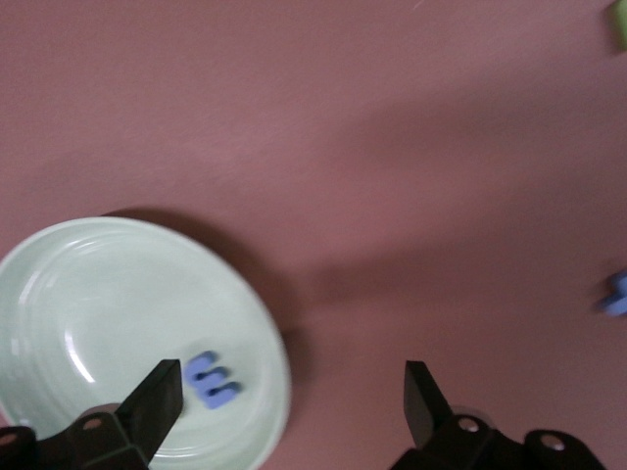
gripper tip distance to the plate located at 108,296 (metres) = 0.151
